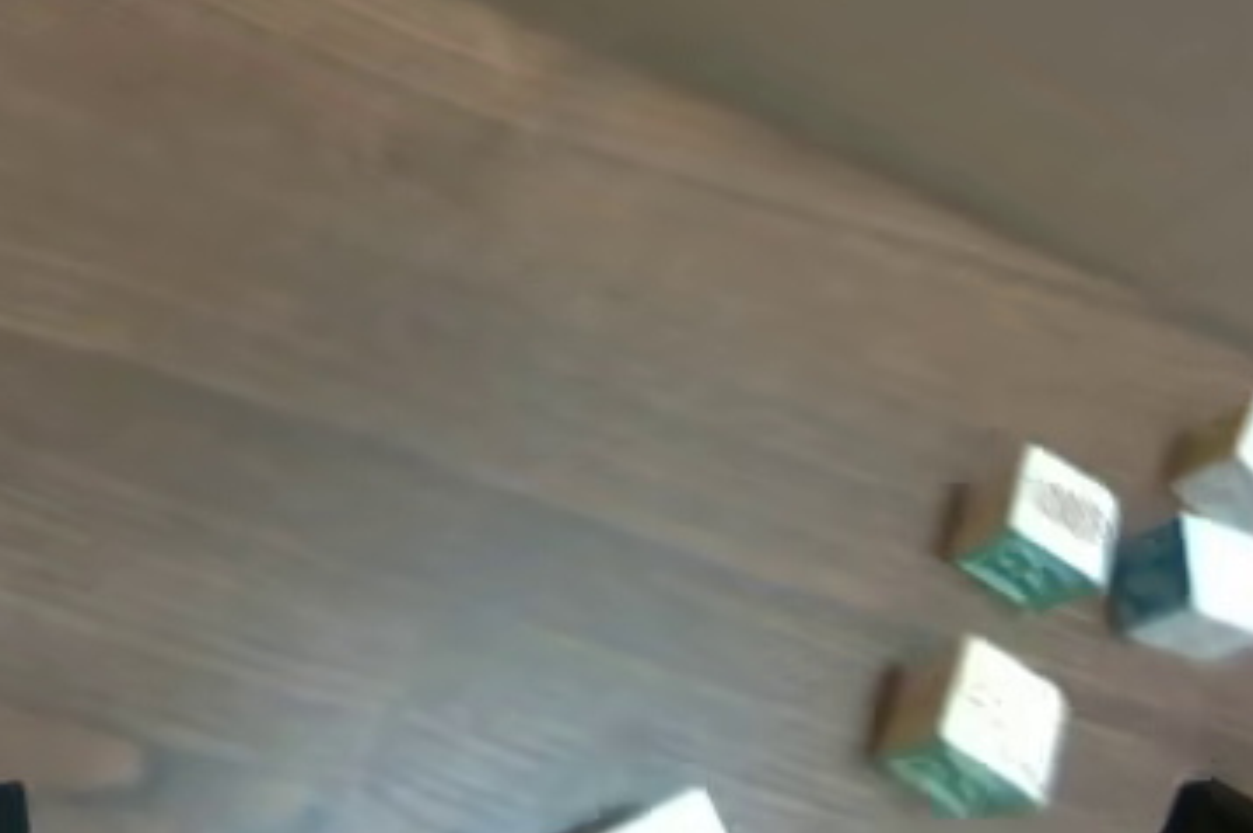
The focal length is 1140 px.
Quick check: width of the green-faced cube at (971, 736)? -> 41 millimeters
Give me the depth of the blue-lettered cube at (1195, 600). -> 314 millimeters
